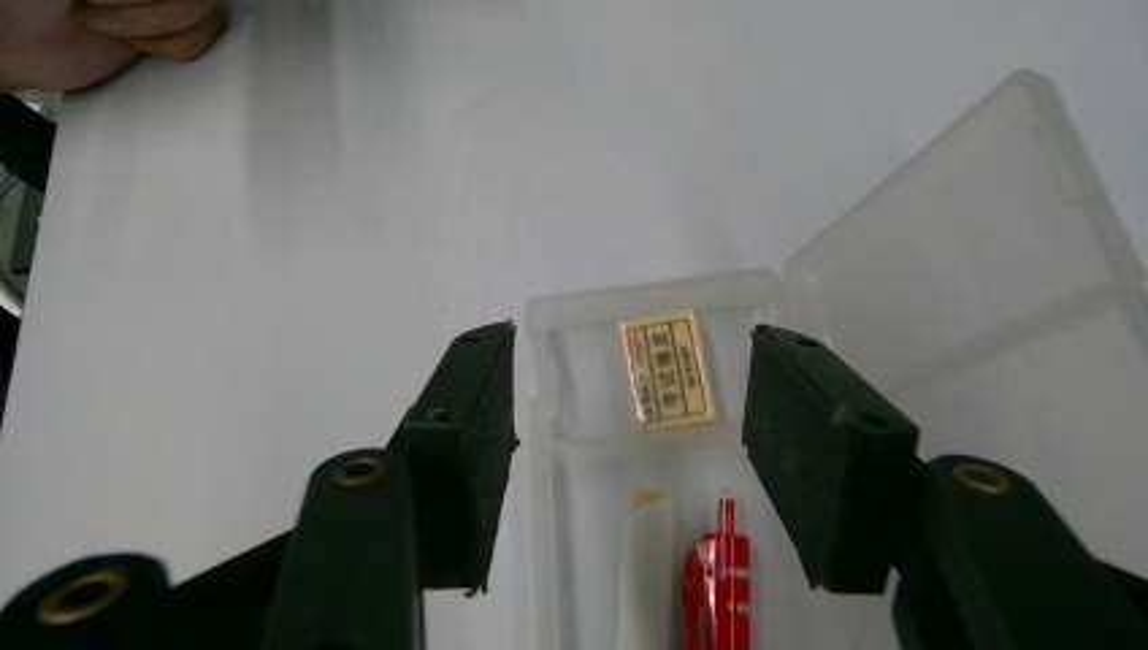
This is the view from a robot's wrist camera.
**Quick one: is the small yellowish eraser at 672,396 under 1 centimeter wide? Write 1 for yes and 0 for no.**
0

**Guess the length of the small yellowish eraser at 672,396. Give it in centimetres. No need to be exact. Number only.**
3

